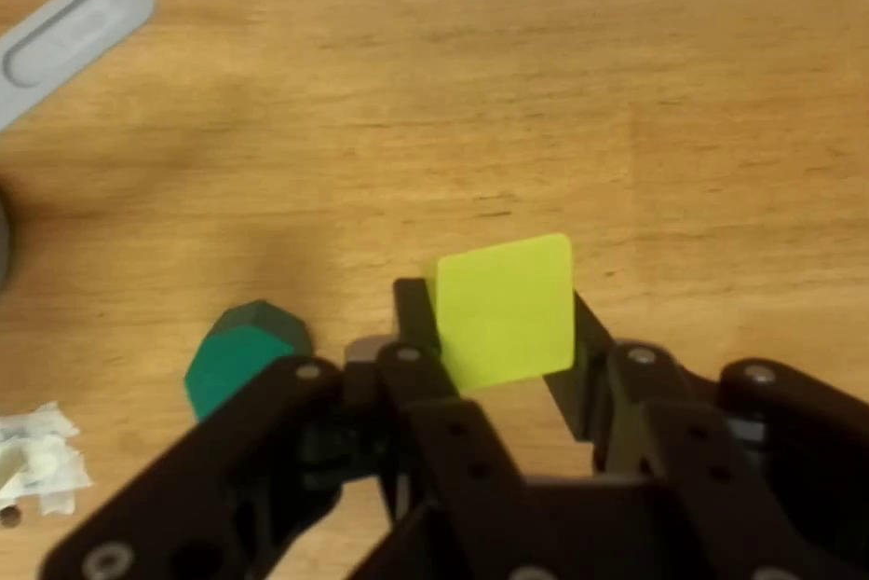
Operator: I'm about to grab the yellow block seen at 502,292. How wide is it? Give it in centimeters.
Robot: 2.8 cm.
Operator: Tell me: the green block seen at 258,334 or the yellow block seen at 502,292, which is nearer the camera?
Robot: The yellow block.
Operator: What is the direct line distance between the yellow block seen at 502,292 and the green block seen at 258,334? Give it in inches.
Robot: 3.8 in.
